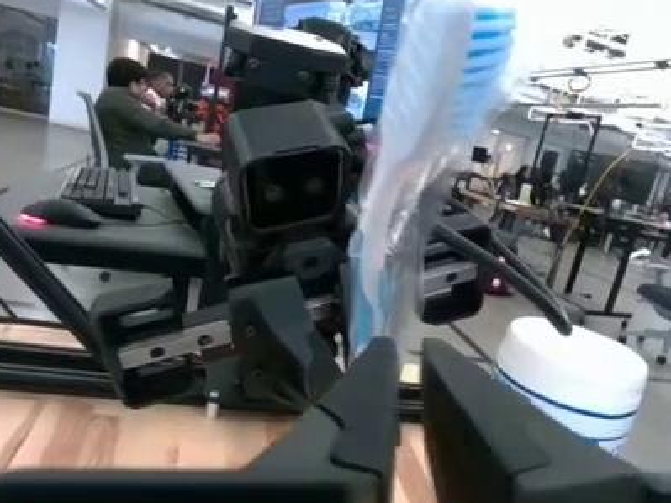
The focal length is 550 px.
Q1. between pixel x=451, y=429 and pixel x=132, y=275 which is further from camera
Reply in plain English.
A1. Looks like pixel x=132, y=275.

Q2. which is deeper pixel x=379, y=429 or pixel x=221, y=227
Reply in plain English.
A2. Pixel x=221, y=227 is further.

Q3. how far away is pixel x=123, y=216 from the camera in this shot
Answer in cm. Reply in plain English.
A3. The camera is 107.3 centimetres from pixel x=123, y=216.

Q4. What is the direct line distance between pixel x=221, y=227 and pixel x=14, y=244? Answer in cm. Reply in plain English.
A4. I get 33.8 centimetres.

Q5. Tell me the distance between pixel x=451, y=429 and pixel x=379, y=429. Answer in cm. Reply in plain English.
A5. roughly 1.6 centimetres

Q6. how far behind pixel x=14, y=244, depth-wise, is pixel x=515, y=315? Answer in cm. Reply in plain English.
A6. 400.6 centimetres more distance.

